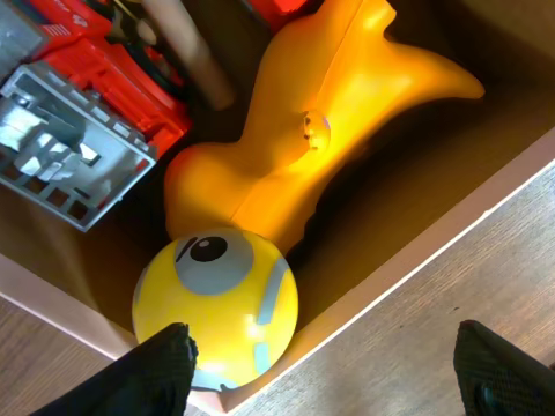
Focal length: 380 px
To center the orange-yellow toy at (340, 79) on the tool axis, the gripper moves 6 mm to the right and 54 mm up.
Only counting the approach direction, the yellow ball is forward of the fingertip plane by 31 mm.
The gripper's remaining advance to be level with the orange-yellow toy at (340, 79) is 77 mm.
